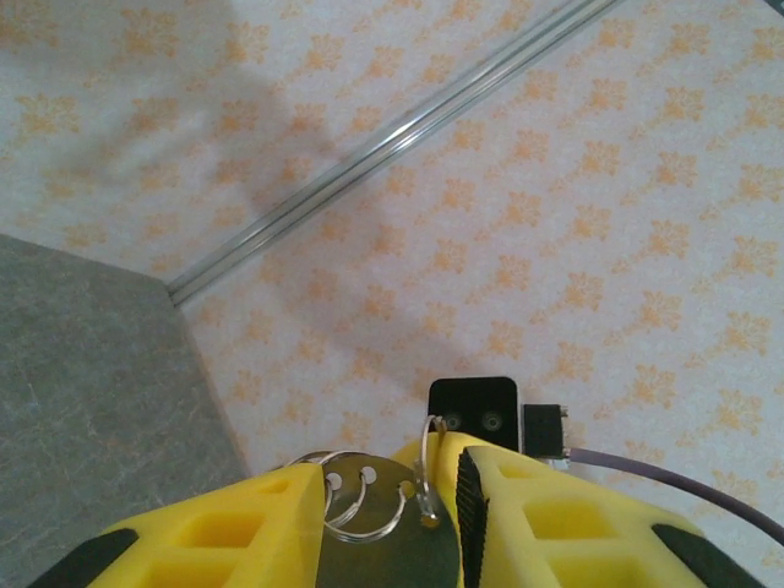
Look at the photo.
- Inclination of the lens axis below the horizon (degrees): 8
